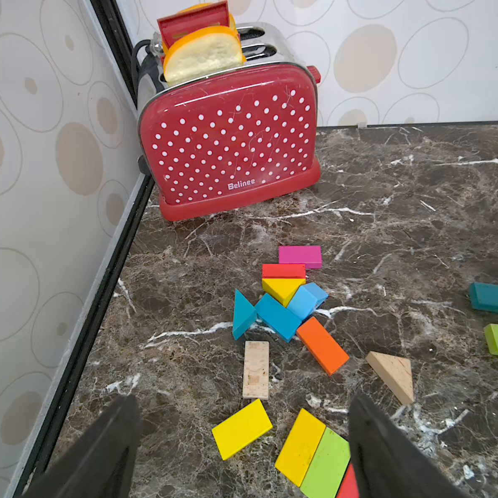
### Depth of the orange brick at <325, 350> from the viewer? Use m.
around 0.330 m

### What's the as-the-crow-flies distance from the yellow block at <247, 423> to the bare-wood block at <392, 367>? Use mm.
around 165 mm

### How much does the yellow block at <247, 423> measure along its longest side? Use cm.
around 6.0 cm

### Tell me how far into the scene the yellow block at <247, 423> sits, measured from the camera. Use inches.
around 11.9 in

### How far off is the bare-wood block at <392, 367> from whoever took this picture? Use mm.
around 298 mm

